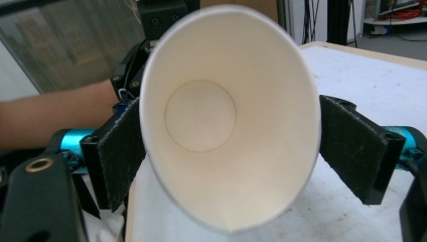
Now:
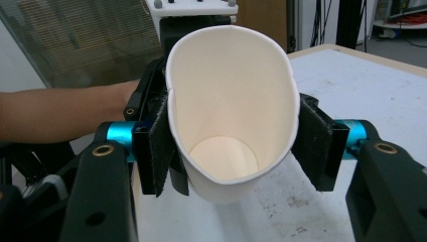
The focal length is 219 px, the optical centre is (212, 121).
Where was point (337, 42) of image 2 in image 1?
[328, 40]
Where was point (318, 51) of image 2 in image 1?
[306, 49]
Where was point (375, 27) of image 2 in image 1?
[365, 25]
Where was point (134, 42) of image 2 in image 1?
hidden
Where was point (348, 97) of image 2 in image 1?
[334, 88]
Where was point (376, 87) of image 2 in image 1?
[359, 77]
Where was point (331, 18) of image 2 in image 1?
[321, 18]
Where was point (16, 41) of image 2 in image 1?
[16, 60]
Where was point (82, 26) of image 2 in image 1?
[79, 41]
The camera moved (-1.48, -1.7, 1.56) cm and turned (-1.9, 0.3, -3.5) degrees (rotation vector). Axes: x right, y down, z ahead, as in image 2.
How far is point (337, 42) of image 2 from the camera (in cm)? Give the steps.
Match in image 1: (328, 40)
Lens distortion: small
With the camera's turn undone = (328, 40) rotated by (1.9, -0.3, 3.5) degrees = (333, 39)
Parallax in x = 333 - 337 = -4 px, too small to triangulate
Estimated depth ≈ 126.4 cm
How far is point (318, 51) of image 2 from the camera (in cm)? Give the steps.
Match in image 1: (306, 49)
Lens distortion: small
With the camera's turn undone = (306, 49) rotated by (1.9, -0.3, 3.5) degrees = (310, 47)
Parallax in x = 310 - 318 = -8 px, too small to triangulate
Estimated depth ≈ 58.2 cm
